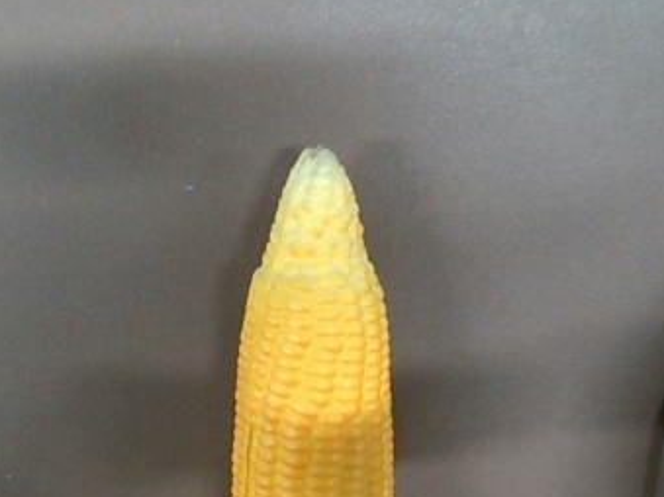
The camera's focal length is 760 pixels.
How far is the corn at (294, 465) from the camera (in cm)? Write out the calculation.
Physical span ≈ 4.5 cm
Endpoints: (234, 465), (392, 465)
Span in pixels = 392 − 234 = 158 px
Depth = focal length × physical span / span in pixels = 760 × 4.5 / 158 = 21.6 cm
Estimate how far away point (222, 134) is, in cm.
21.9
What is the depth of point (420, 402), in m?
0.24
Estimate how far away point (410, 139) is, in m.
0.22
